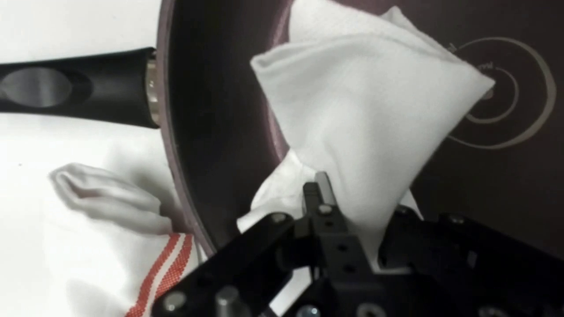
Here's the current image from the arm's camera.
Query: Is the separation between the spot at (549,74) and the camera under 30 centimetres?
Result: yes
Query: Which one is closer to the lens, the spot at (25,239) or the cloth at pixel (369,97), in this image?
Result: the cloth at pixel (369,97)
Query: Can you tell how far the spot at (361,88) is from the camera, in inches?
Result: 5.4 inches
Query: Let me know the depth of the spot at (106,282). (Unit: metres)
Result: 0.197 metres
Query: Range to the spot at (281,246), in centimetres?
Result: 11.1 centimetres
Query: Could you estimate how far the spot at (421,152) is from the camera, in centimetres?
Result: 13.3 centimetres
